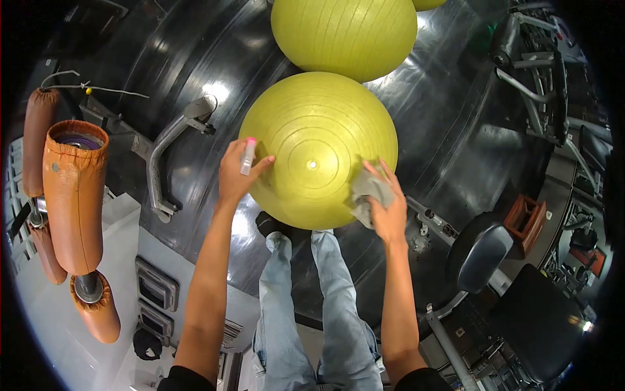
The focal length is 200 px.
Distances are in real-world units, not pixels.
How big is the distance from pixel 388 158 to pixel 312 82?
251 millimetres

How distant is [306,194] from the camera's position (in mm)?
421

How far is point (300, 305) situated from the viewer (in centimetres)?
111.5

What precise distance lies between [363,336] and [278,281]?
325 millimetres

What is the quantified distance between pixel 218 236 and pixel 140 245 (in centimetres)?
118.4

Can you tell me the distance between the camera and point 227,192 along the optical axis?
0.336 meters

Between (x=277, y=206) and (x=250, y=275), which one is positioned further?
(x=250, y=275)

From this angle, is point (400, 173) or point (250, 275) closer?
point (400, 173)

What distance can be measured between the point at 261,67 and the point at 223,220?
716 mm

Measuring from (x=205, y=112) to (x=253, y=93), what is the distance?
226 millimetres

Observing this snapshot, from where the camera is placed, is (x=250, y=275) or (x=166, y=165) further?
(x=250, y=275)

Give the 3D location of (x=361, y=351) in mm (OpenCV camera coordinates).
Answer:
(130, 393, 400)

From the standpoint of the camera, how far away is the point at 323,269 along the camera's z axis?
725 millimetres

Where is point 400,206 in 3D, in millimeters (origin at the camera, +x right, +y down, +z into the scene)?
(161, 11, 342)

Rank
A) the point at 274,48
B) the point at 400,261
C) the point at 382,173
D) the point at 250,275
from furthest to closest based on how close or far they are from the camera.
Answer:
the point at 250,275 > the point at 274,48 > the point at 382,173 > the point at 400,261

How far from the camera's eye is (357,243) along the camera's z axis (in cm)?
103.0

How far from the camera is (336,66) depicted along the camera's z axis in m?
0.462

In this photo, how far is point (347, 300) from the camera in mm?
538

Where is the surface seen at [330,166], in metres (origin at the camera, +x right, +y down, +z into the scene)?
(0.036, -0.066, 0.393)

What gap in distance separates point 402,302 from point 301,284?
0.877 m

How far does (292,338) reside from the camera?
1.448 feet

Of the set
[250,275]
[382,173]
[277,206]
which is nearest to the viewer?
[382,173]

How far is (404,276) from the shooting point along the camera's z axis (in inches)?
12.51
